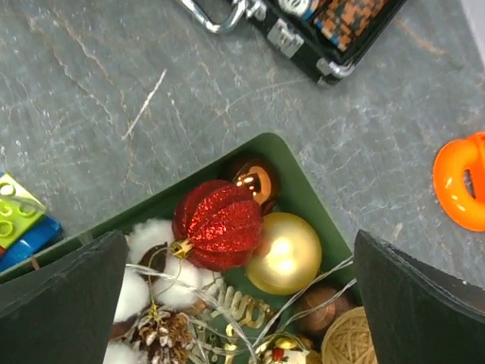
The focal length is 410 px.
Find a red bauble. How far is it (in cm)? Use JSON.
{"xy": [217, 223], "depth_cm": 23.3}
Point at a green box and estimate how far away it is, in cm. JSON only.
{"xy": [277, 154], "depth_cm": 28.8}
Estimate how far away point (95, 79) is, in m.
0.30
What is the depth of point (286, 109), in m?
0.36
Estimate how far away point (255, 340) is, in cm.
30.0
